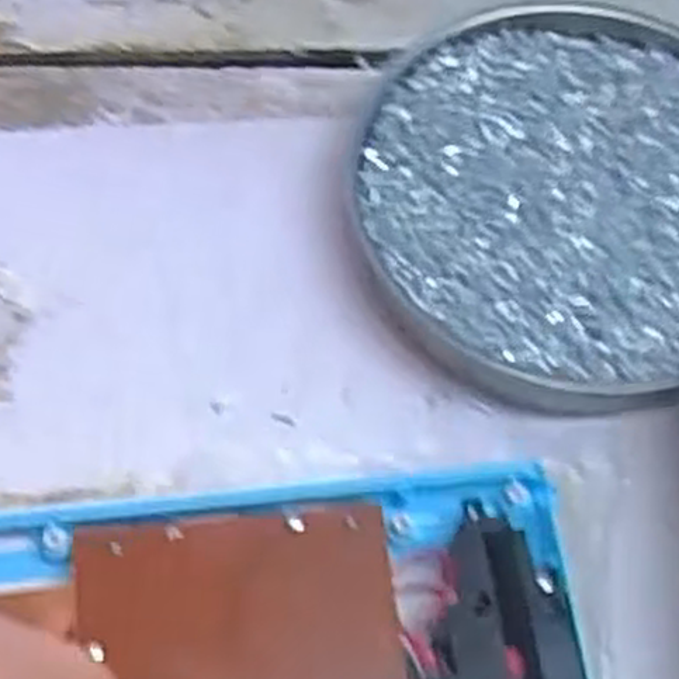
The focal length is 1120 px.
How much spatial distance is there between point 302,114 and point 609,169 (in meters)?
0.101

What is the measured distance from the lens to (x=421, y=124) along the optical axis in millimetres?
351

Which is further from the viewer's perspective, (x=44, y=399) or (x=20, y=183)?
(x=20, y=183)

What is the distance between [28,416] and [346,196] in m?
0.115

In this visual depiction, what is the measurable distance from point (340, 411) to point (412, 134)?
0.092m

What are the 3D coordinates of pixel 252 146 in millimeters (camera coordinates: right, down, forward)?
(-28, -62, 368)

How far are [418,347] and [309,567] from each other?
87mm

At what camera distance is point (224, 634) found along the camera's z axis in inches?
9.86

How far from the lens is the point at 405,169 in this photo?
34.6 centimetres

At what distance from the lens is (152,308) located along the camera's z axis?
34.0 cm

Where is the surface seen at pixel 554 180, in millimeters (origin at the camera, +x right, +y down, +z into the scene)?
(67, -49, 352)

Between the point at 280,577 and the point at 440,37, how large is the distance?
18.9 centimetres

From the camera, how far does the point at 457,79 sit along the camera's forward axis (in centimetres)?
35.8

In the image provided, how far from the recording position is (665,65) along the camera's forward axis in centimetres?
36.5

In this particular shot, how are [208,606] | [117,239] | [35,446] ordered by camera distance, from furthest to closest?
[117,239], [35,446], [208,606]

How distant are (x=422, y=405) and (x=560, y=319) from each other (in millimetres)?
48

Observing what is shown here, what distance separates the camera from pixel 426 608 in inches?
10.24

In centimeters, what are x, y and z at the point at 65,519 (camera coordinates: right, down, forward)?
(-6.3, 4.2, 25.8)

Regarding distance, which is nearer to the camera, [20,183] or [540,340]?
[540,340]

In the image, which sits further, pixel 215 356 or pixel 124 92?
pixel 124 92

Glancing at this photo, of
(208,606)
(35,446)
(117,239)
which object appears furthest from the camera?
(117,239)

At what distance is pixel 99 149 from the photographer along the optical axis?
0.366 meters

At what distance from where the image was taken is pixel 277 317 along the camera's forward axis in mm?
336
